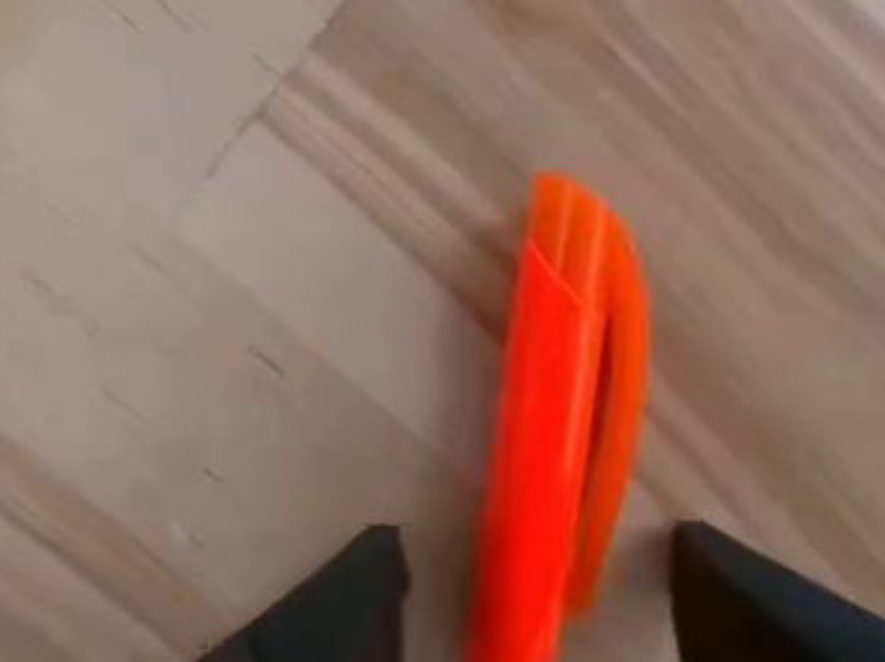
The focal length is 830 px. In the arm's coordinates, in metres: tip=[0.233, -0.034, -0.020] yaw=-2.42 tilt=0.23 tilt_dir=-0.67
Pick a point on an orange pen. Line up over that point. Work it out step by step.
Orange pen: at (537, 501)
Going straight down, the gripper lands at: (549, 556)
Offset right in the picture ≈ -0.002 m
Offset up in the picture ≈ 0.011 m
Picture right, in the arm's axes = (cos(yaw), sin(yaw)) = (cos(-2.42), sin(-2.42)) = (-0.751, -0.661)
Picture up, in the arm's axes = (-sin(yaw), cos(yaw)) = (0.661, -0.751)
Move = offset right × picture right + offset up × picture up = -0.002 × (-0.751, -0.661) + 0.011 × (0.661, -0.751) = (0.009, -0.007) m
New position = tip + move = (0.233, -0.034) + (0.009, -0.007) = (0.242, -0.041) m
Length of the move = √(0.009² + (-0.007)²) = 0.011 m
Lined up before moving (within 0.02 m)? 0.011 < 0.02, so yes
